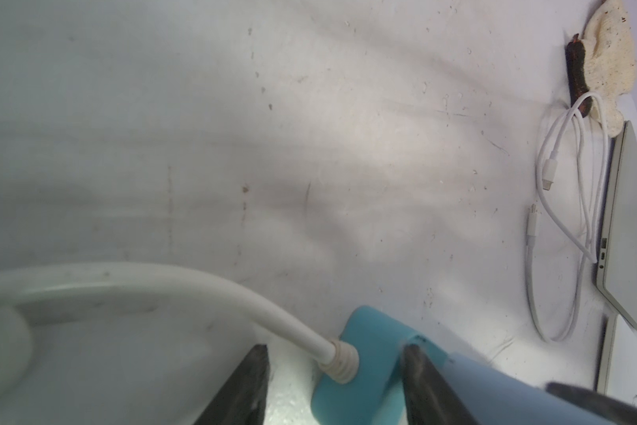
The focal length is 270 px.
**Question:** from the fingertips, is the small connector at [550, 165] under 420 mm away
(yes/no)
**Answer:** yes

